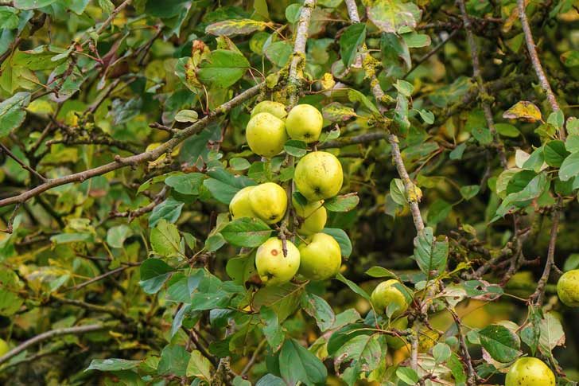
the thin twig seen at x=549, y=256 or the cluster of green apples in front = the cluster of green apples
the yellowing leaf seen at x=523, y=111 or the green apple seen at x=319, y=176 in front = the green apple
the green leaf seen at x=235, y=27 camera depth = 1.5 m
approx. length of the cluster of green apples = 0.2 m
